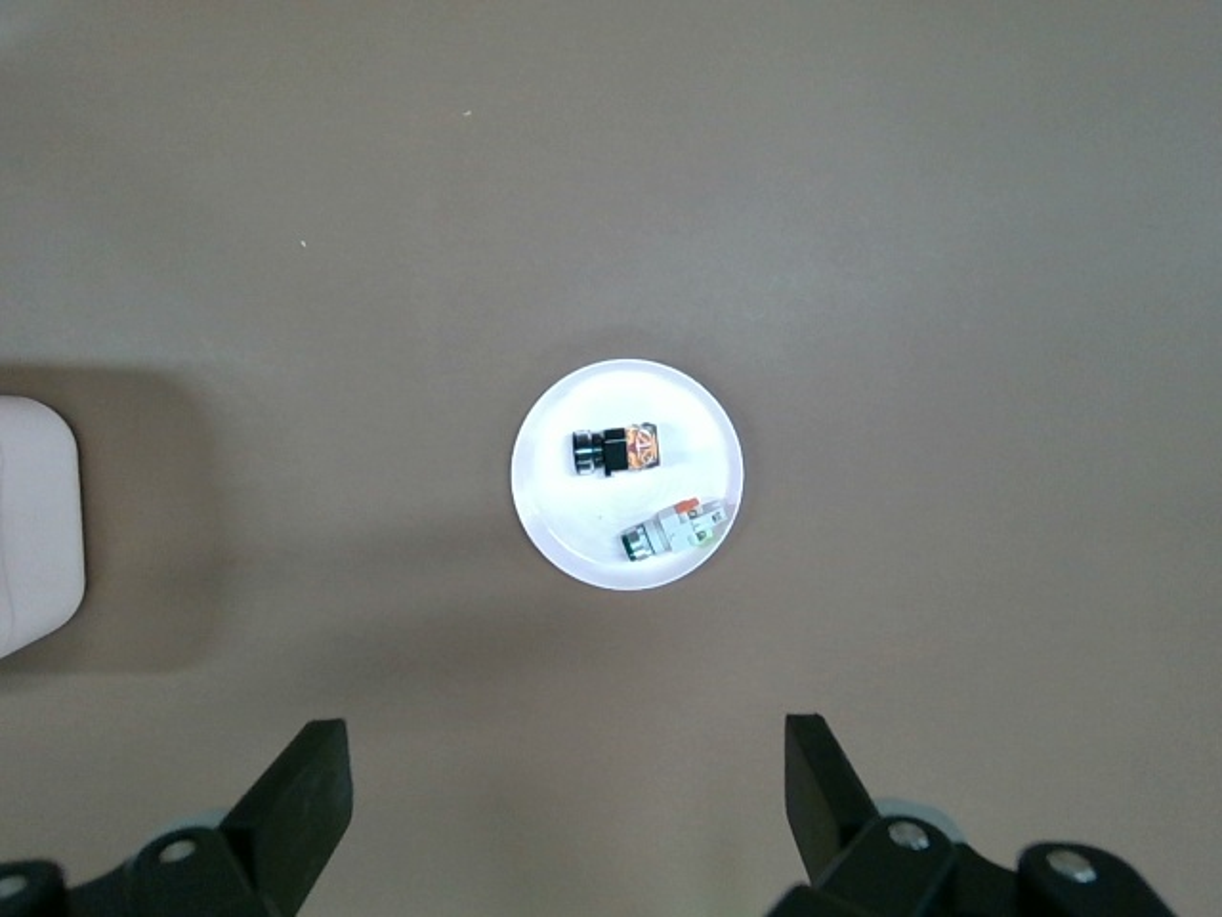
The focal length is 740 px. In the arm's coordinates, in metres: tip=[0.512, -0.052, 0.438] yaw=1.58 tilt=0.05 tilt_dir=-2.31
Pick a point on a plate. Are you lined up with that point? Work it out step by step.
Plate: pixel (575, 514)
Spot straight below the gripper: (618, 491)
Offset right in the image ~ -0.035 m
Offset up in the image ~ -0.019 m
Image right, in the arm's axes = (cos(yaw), sin(yaw)) = (cos(1.58), sin(1.58)) = (-0.009, 1.000)
Image up, in the arm's axes = (-sin(yaw), cos(yaw)) = (-1.000, -0.009)
Move = offset right * image right + offset up * image up = -0.035 * (-0.009, 1.000) + (-0.019) * (-1.000, -0.009) = (0.019, -0.035) m
Target = tip + move = (0.512, -0.052) + (0.019, -0.035) = (0.531, -0.087) m
Length of the move = sqrt(0.019**2 + (-0.035)**2) = 0.040 m
Lined up (within 0.02 m)? 0.040 >= 0.02, so no
